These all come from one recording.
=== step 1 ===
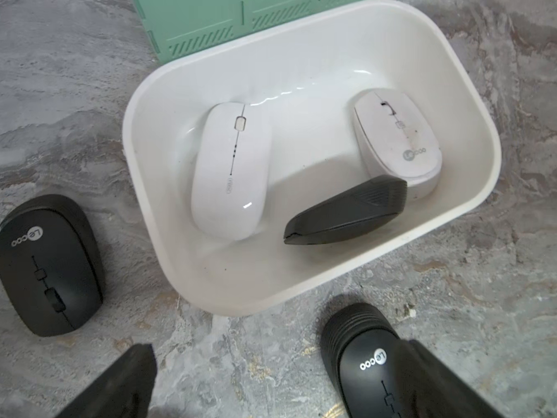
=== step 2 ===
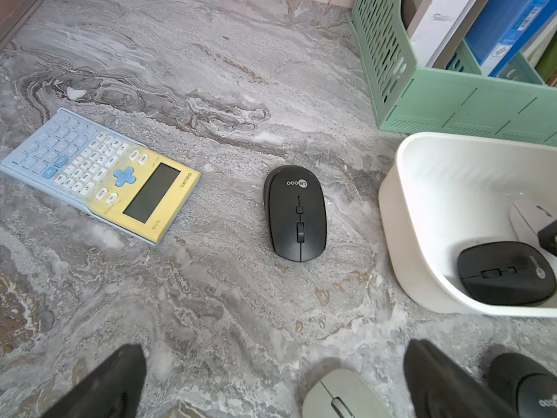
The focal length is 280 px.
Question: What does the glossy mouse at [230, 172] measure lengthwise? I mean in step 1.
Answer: Roughly 10.6 centimetres

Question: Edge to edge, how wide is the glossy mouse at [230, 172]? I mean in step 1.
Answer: Roughly 5.6 centimetres

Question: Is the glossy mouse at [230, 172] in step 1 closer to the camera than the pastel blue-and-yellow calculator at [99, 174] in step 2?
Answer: Yes

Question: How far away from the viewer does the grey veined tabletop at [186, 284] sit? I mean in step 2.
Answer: Roughly 23.9 centimetres

